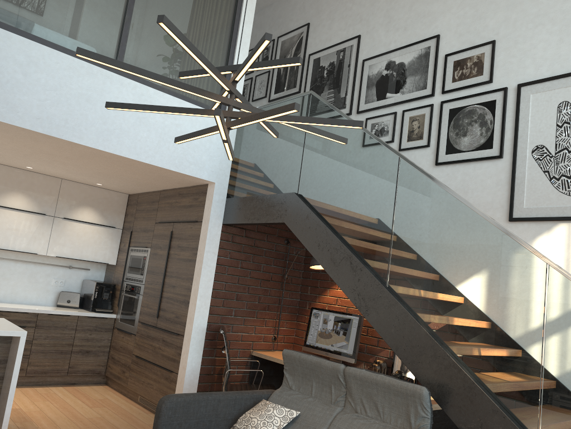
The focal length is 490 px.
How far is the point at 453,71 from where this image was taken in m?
4.75

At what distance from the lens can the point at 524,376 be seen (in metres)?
2.66

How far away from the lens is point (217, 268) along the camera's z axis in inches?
197

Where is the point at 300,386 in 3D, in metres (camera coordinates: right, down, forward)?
(0.11, 1.27, 3.65)

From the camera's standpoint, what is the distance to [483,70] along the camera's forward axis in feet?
14.8

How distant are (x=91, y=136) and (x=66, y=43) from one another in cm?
79

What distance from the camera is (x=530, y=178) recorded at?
3.99 metres

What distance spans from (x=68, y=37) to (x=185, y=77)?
257 centimetres

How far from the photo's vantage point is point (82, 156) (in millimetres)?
4626

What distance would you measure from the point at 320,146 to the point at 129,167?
1.94 m

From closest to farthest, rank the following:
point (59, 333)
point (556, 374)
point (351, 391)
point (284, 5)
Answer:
point (556, 374) → point (351, 391) → point (59, 333) → point (284, 5)

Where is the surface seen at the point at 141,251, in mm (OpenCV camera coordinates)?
(-1743, 448, 5981)

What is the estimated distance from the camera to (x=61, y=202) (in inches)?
237

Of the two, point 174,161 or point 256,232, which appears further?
point 256,232

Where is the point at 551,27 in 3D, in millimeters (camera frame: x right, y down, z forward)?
(2221, -1561, 4125)

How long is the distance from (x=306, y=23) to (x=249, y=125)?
2331mm

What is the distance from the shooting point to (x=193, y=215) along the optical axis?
5208mm

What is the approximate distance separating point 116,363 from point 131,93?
326cm

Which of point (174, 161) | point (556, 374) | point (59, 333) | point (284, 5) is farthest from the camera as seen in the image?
point (284, 5)

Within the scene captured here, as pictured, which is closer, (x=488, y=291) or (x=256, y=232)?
(x=488, y=291)

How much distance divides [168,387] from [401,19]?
15.0 feet

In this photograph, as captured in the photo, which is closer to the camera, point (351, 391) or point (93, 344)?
point (351, 391)

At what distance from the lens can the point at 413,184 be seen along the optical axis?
344 centimetres
